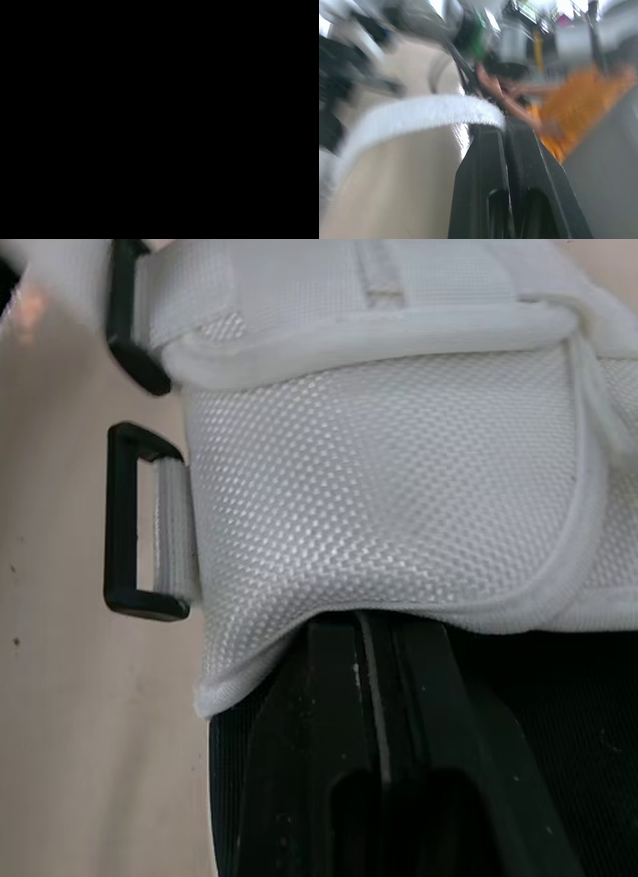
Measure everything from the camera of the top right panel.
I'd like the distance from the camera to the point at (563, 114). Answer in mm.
I'd estimate 935 millimeters.
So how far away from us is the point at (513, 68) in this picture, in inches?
Looks like 11.8 inches.
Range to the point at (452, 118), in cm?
That's 7.6 centimeters.
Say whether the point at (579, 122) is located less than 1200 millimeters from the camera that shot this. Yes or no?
yes
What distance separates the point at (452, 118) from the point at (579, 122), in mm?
Looks like 909 millimeters.
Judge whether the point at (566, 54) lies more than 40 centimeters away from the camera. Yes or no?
no
